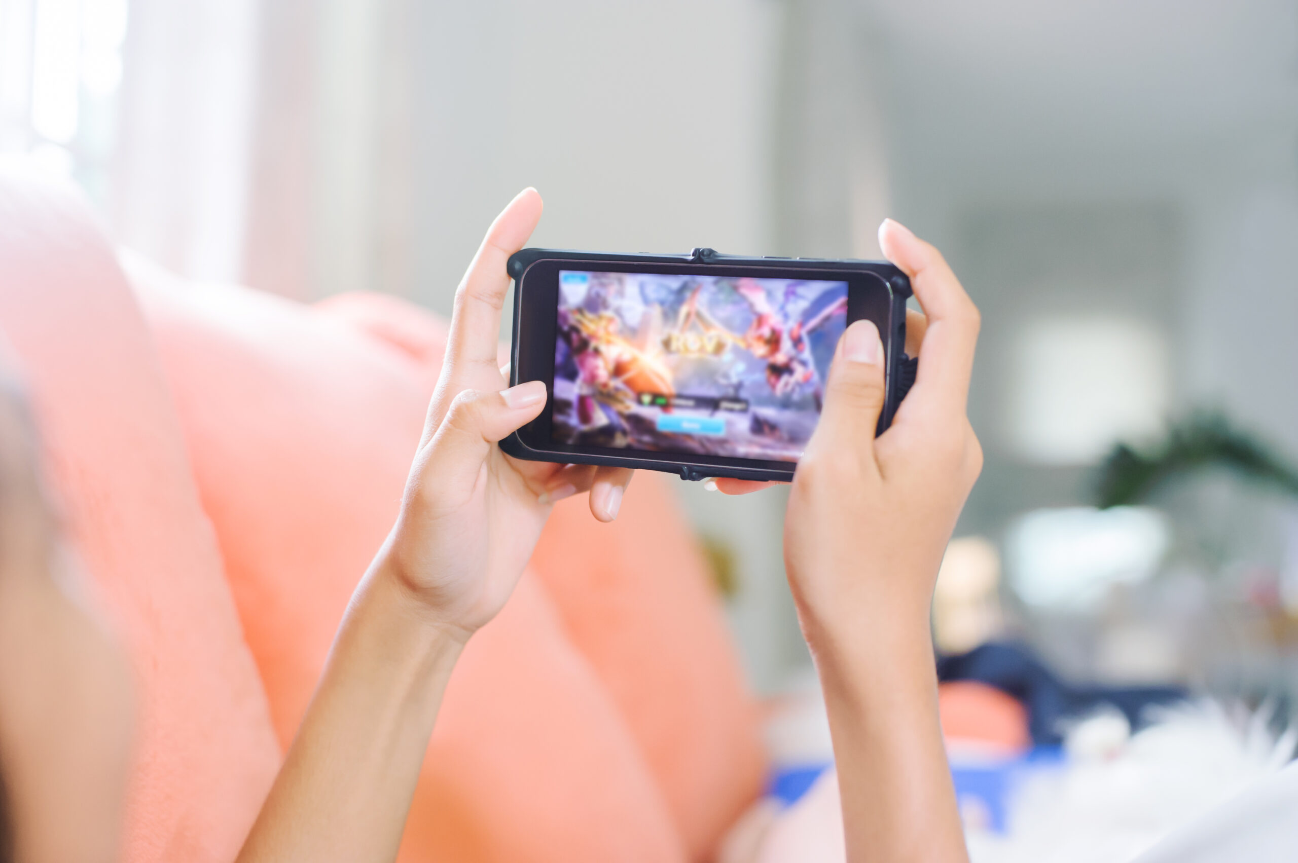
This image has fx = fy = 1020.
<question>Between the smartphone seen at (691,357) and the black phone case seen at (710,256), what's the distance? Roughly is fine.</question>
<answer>37mm</answer>
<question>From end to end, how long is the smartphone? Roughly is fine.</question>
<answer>About 143mm, I think.</answer>
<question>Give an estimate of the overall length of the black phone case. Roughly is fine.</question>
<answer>I make the black phone case about 135mm.</answer>
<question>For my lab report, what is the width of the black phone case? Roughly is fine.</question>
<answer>79mm or so.</answer>
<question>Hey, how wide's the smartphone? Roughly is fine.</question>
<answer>Looks like 81mm.</answer>
